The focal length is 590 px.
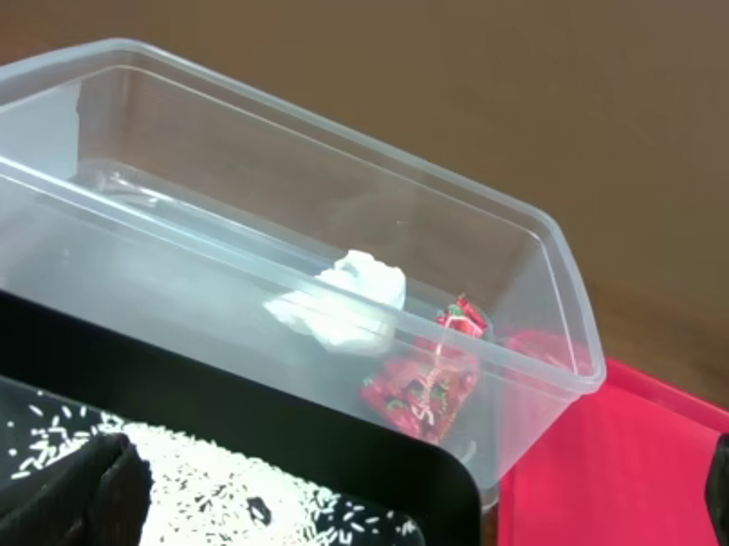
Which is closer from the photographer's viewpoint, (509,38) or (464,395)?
(464,395)

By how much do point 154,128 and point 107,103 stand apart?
0.033 meters

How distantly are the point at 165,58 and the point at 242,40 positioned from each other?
0.650 ft

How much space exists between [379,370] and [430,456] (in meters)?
0.050

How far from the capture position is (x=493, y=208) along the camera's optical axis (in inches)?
15.71

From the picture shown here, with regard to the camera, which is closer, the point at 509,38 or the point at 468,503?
the point at 468,503

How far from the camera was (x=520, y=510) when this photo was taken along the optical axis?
0.315 meters

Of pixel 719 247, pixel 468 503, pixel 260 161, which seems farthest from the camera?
pixel 719 247

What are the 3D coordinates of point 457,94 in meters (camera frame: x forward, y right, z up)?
(0.554, 0.090, 0.172)

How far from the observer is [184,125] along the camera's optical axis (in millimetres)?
403

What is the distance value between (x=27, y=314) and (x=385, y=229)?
0.230 meters

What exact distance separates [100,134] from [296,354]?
22.4 cm

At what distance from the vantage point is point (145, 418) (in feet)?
0.937

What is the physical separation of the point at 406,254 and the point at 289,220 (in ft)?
0.293

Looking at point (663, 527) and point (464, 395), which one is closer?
point (464, 395)

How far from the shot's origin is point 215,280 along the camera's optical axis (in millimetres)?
253

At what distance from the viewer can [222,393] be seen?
0.275m

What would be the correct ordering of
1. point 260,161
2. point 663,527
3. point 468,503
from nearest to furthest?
point 468,503, point 663,527, point 260,161

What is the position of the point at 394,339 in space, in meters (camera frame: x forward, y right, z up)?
(0.252, 0.013, -0.028)

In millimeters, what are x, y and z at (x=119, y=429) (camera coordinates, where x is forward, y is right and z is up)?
(279, -109, -71)

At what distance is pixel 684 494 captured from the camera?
1.215 ft

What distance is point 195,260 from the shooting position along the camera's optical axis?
248mm

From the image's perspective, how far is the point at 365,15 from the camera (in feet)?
1.745
